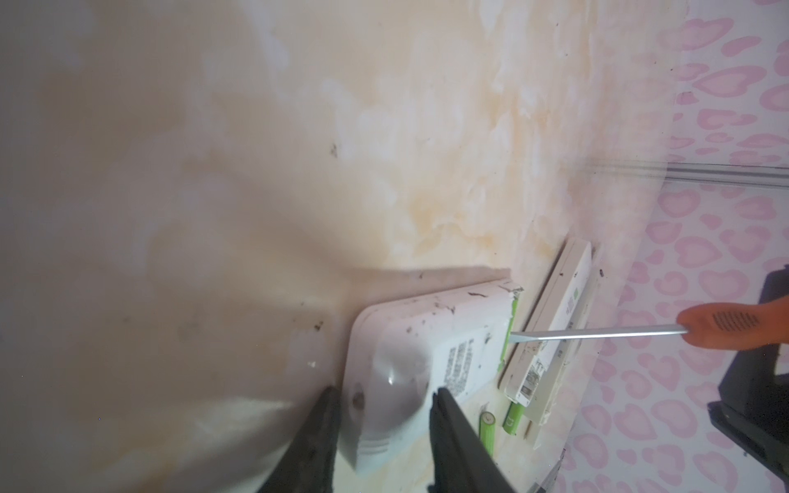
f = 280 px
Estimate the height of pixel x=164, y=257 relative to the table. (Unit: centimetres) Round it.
approx. 0 centimetres
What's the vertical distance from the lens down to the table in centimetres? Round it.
approx. 7 centimetres
